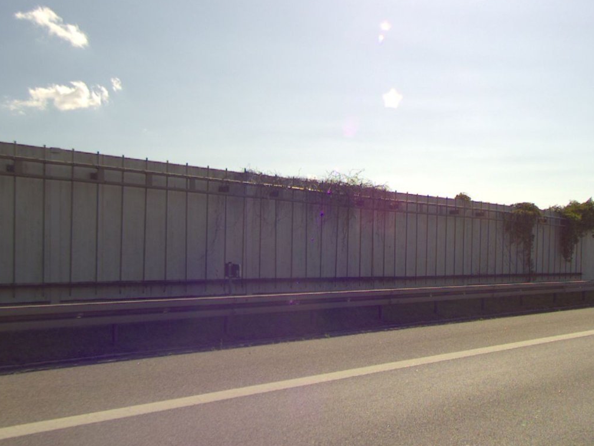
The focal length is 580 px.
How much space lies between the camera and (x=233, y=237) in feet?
40.2

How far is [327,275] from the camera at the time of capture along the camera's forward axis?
548 inches

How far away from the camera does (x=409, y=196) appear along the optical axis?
15921 millimetres

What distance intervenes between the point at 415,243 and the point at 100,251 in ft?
28.8

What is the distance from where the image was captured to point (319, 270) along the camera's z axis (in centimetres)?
1368

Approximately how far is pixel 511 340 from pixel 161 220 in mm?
6793

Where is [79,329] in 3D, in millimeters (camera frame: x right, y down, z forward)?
(-3586, 1695, 9602)

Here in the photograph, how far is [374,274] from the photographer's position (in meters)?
14.9

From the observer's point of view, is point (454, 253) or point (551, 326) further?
point (454, 253)

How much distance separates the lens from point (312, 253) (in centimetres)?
1363

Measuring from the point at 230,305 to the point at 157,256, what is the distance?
2.18m

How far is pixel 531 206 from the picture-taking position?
65.7 ft

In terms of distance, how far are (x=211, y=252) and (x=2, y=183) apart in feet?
13.3

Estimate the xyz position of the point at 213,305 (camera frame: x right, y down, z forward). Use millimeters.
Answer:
(-1369, 1300, 9505)

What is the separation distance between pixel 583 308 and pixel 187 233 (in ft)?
40.3

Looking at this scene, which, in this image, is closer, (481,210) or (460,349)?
(460,349)

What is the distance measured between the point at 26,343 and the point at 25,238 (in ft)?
6.17

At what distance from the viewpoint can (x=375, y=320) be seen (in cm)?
1237

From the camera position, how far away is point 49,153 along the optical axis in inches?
391

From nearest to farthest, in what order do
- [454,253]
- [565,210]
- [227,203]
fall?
[227,203]
[454,253]
[565,210]

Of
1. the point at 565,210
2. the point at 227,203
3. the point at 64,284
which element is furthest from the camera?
the point at 565,210

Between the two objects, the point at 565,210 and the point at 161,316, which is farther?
the point at 565,210

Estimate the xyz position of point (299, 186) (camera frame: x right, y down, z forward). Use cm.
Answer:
(6, -78, 1322)
